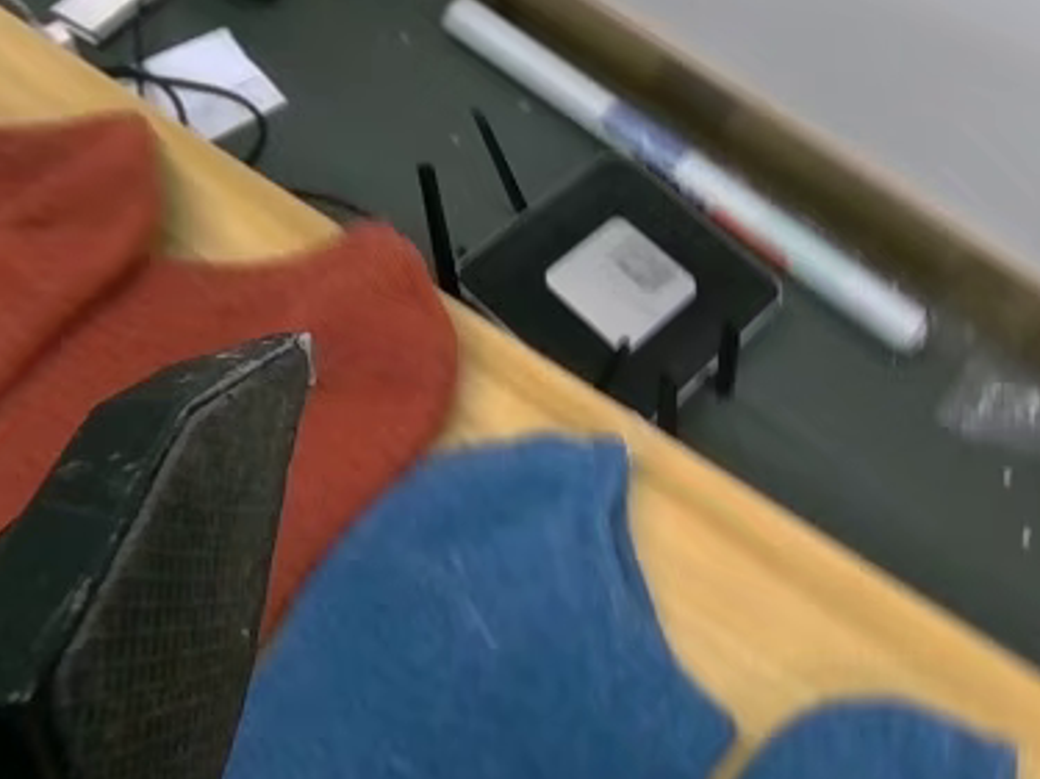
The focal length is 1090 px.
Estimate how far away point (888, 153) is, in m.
1.012
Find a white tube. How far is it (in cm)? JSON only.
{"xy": [733, 200], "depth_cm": 110.8}
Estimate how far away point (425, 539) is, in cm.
22.9
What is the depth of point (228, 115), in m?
1.107
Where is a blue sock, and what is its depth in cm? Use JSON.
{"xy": [478, 733], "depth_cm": 20.9}
